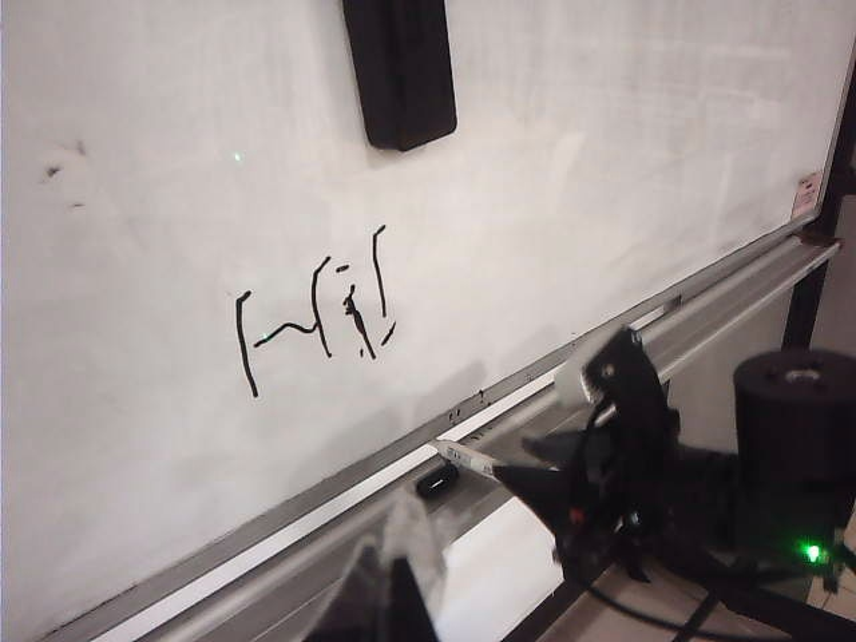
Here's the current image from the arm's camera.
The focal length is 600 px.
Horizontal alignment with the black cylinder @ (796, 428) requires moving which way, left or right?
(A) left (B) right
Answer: B
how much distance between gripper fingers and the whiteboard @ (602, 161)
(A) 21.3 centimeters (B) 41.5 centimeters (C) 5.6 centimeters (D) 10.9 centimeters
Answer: B
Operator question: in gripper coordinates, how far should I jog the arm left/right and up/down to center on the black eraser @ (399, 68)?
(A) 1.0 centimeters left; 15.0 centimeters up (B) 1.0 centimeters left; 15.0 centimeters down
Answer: A
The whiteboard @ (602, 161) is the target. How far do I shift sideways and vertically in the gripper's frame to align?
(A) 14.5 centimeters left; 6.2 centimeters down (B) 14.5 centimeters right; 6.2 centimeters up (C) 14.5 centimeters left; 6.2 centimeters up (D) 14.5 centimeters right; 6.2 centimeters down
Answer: B
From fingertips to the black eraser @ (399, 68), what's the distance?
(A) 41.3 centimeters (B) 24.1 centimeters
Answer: B
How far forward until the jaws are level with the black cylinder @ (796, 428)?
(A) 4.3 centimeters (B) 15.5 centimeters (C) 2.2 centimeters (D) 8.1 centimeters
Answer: D
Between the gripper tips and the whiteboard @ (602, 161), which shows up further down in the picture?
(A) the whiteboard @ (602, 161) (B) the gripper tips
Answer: B
